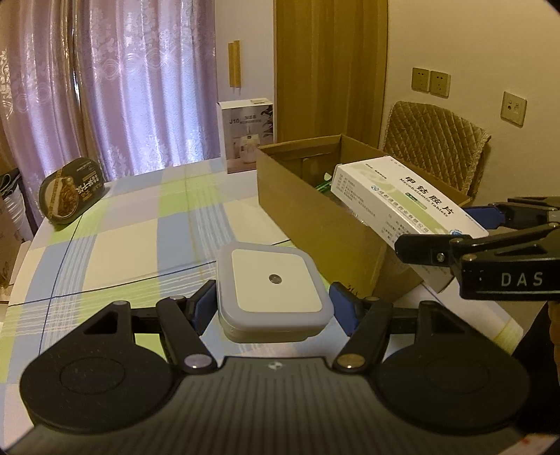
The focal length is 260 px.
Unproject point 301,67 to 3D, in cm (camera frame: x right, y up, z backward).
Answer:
(8.6, 50.9, -74.4)

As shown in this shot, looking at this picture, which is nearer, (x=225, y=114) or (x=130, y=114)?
(x=225, y=114)

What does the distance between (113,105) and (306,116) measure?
1138mm

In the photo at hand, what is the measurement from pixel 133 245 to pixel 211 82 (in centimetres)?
127.5

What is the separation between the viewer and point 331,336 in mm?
296

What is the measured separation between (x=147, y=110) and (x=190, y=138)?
1.082 ft

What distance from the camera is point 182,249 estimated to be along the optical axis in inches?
17.28

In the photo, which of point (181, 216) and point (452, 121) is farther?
point (452, 121)

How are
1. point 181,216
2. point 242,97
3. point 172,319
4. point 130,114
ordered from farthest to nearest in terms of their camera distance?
point 130,114 → point 242,97 → point 181,216 → point 172,319

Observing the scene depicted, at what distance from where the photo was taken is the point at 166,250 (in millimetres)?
437

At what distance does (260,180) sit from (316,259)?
0.671ft

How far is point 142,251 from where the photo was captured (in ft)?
1.41

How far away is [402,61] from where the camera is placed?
2.586 feet

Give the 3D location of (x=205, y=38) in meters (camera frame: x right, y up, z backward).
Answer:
(-0.407, 1.071, -1.198)

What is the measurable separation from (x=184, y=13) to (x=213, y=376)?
1.65 meters

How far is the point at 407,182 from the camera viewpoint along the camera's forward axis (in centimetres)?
19.2

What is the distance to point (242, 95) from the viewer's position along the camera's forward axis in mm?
1033

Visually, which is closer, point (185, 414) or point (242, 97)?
point (185, 414)

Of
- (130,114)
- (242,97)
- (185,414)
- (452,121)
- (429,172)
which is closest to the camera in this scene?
(185,414)

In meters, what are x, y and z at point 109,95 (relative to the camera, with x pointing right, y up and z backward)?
(-0.944, 0.728, -1.132)

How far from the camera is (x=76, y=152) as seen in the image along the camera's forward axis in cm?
116.9

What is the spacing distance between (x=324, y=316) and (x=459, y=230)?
0.12 meters

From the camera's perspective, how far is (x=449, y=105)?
685 mm
